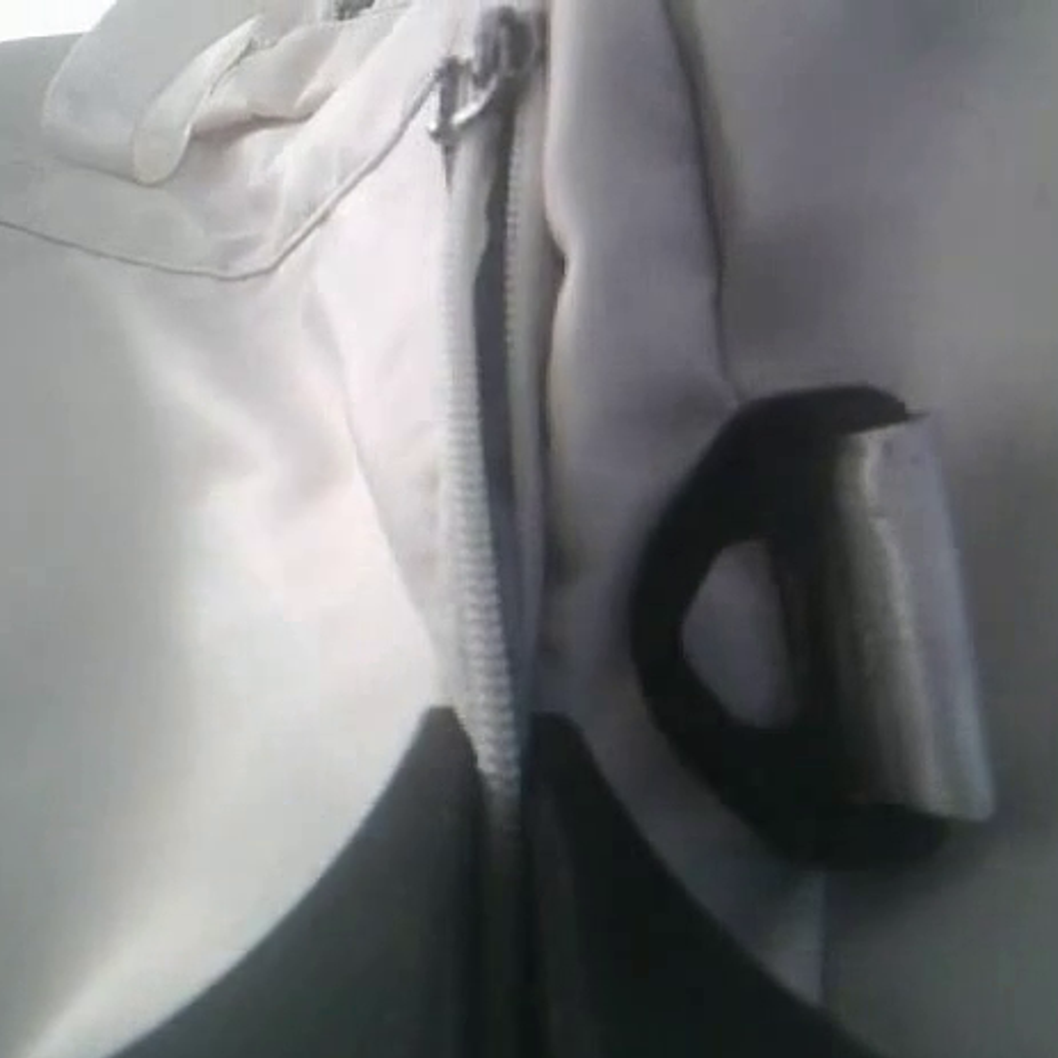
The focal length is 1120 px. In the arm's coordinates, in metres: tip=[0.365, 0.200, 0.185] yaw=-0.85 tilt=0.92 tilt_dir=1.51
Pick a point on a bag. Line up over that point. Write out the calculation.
Bag: pixel (302, 394)
Spot straight below the gripper: (655, 800)
Gap right in the picture ~ -0.124 m
Gap up in the picture ~ 0.090 m
Picture right, in the arm's axes = (cos(yaw), sin(yaw)) = (cos(-0.85), sin(-0.85)) = (0.660, -0.751)
Picture up, in the arm's axes = (-sin(yaw), cos(yaw)) = (0.751, 0.660)
Move = gap right * picture right + gap up * picture up = -0.124 * (0.660, -0.751) + 0.090 * (0.751, 0.660) = (-0.014, 0.153) m
New position = tip + move = (0.365, 0.200) + (-0.014, 0.153) = (0.351, 0.353) m
Length of the move = sqrt((-0.014)**2 + 0.153**2) = 0.154 m
Lined up already (within 0.02 m)? 0.154 >= 0.02, so no
